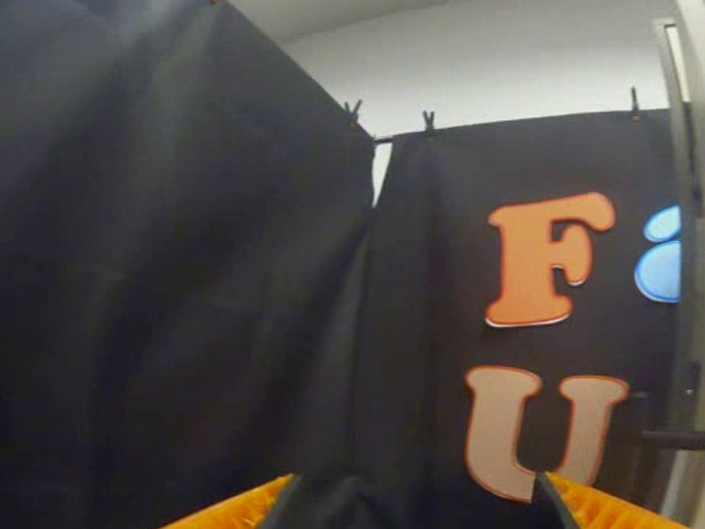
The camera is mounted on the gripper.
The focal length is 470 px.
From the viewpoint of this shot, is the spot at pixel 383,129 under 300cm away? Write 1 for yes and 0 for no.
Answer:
1
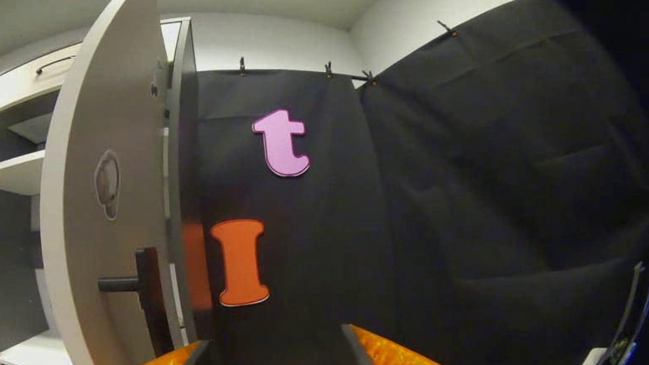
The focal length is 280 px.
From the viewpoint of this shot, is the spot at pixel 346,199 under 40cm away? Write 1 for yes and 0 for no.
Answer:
0
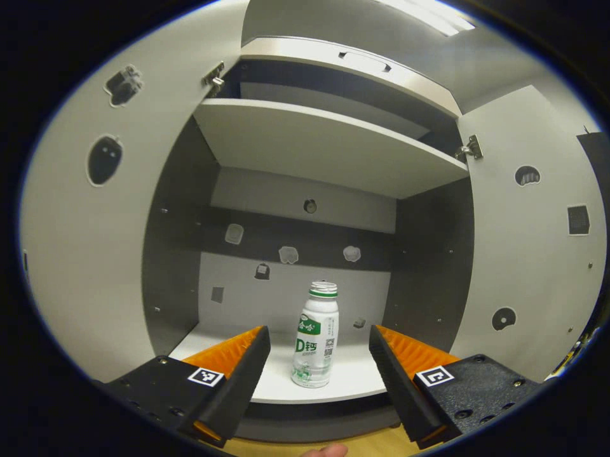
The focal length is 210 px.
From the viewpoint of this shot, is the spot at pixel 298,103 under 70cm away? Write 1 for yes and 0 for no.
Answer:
1
